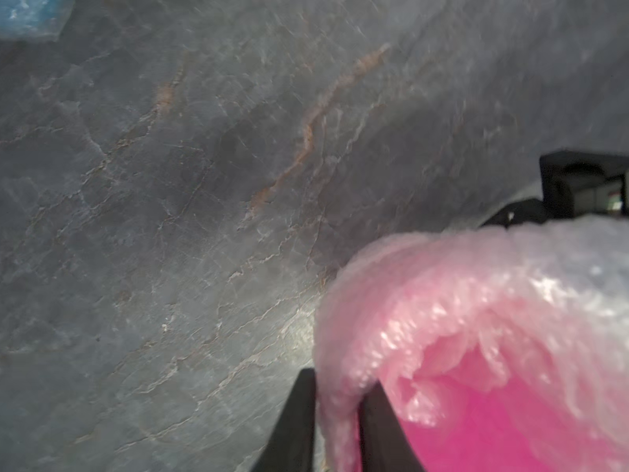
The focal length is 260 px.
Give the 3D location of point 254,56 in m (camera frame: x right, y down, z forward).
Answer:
(-0.047, -0.134, 0.213)

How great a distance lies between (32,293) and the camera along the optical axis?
224 millimetres

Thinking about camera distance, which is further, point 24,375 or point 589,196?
point 24,375

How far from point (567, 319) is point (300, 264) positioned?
18.8 cm

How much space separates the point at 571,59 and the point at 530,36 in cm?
4.6

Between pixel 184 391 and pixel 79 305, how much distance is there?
0.355 ft

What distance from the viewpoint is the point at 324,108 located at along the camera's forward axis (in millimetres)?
220

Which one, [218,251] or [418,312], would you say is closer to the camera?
[418,312]

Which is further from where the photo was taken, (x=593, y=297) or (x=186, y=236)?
(x=186, y=236)

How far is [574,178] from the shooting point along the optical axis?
0.123 meters

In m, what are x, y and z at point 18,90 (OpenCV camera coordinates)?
(-0.215, -0.100, 0.206)

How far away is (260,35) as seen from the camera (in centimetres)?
21.1

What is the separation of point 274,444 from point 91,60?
0.271 m

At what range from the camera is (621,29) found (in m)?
0.229

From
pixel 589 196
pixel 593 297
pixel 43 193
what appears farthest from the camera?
pixel 43 193

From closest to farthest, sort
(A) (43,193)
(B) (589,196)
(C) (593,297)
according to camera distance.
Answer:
(C) (593,297)
(B) (589,196)
(A) (43,193)

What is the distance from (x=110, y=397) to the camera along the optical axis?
0.238 meters

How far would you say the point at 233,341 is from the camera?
23.9 centimetres

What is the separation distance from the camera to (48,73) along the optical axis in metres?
0.206

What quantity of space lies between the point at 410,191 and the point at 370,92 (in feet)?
0.285

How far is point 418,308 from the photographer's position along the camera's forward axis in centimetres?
7.4

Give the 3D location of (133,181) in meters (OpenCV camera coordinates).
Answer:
(-0.142, -0.041, 0.218)

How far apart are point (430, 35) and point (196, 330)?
31.0cm
